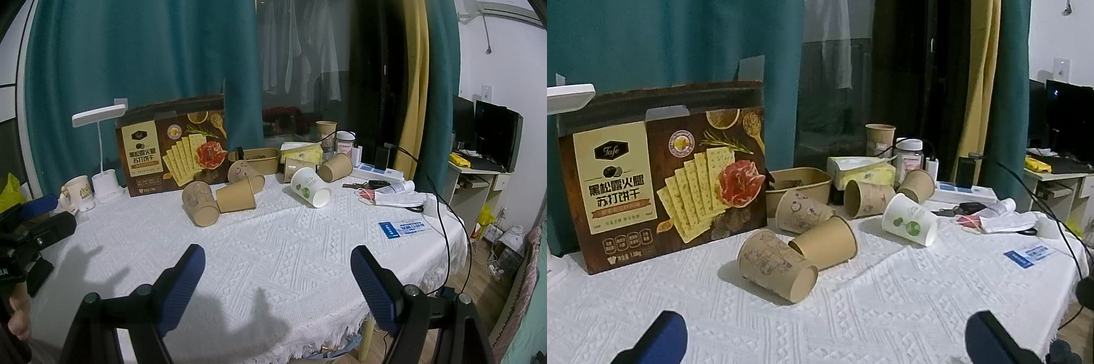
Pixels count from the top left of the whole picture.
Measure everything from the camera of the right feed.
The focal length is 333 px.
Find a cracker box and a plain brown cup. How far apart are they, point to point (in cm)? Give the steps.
Cracker box: pixel (667, 185), depth ≈ 45.8 cm
Plain brown cup: pixel (826, 242), depth ≈ 45.4 cm
Difference across the image ≈ 25.3 cm
Depth difference = 45.8 - 45.4 = 0.4 cm
Straight-line distance = sqrt(difference across the image^2 + depth difference^2) = sqrt(25.3^2 + 0.4^2) = 25.3 cm
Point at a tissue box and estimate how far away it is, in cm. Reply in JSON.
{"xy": [864, 171], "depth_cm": 66.4}
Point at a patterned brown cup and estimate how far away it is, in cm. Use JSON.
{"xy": [777, 267], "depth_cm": 38.8}
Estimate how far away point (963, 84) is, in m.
1.072
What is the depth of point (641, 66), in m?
0.461
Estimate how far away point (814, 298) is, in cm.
41.4
